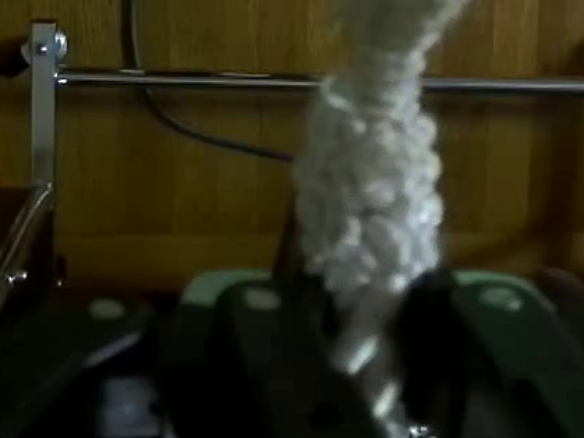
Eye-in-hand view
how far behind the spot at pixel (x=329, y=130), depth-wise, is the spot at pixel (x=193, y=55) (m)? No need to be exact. 1.00
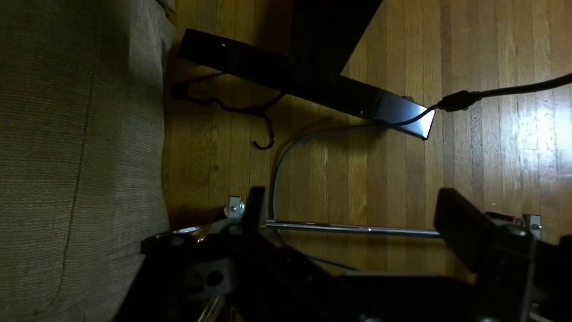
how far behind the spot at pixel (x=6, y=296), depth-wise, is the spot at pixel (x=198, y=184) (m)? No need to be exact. 0.47
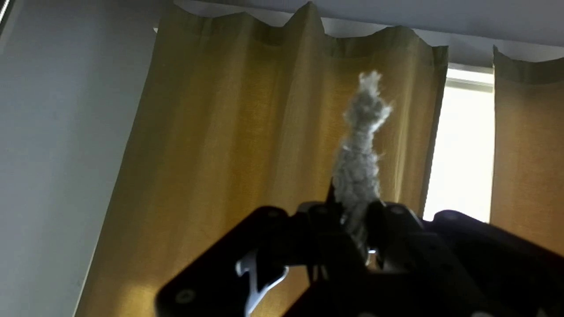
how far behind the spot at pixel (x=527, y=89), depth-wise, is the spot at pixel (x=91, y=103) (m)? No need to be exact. 0.30
